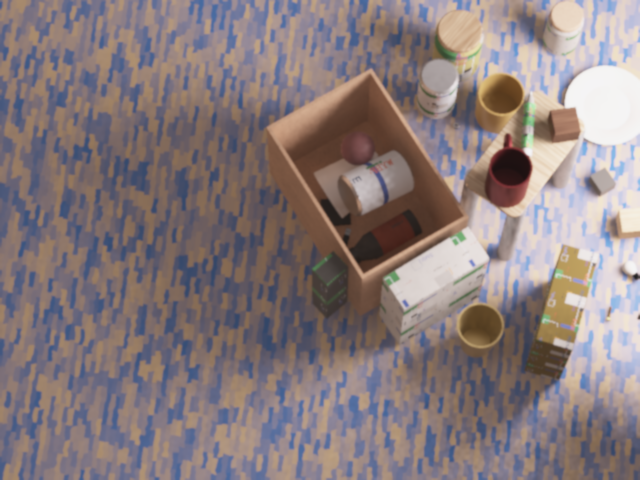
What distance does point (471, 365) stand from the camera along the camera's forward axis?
3523 millimetres

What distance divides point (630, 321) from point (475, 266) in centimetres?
35.5

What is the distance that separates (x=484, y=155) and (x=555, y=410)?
0.456 m

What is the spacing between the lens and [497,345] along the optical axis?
11.592 ft

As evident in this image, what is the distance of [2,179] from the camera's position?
362.4 centimetres

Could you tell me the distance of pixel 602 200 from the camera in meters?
3.611

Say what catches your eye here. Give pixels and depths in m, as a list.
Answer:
- can (437, 88): 3.543 m
- jar (563, 28): 3.586 m

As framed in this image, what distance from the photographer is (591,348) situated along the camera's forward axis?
353.1cm

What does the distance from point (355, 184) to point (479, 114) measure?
312mm

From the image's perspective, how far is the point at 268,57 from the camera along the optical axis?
12.115 feet

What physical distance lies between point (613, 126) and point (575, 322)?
0.466m

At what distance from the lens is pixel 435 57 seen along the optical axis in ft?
11.909

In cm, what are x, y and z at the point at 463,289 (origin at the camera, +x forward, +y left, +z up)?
(343.9, -23.5, -8.1)

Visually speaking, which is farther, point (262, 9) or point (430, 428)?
point (262, 9)

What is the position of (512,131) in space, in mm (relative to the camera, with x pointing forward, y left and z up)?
(3385, -310, 175)

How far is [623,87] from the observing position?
3.667 m
